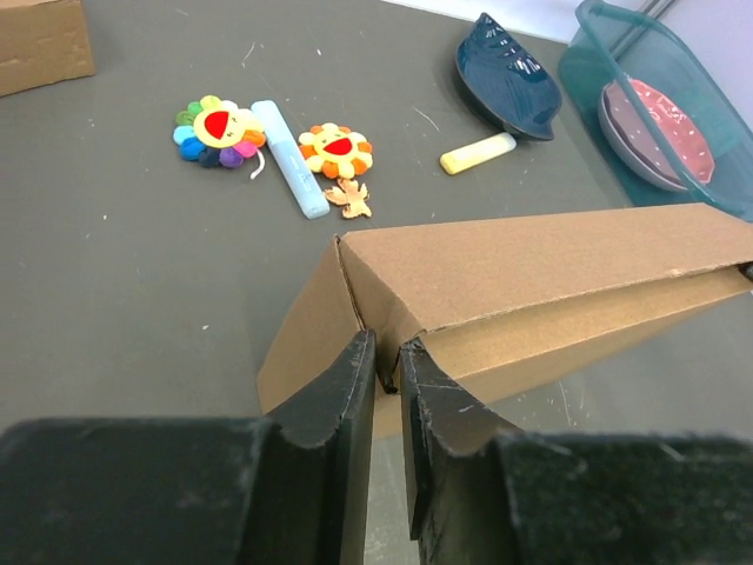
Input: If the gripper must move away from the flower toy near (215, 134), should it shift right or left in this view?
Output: Right.
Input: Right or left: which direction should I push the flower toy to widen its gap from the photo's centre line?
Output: Left.
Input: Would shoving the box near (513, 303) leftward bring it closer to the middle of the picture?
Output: Yes.
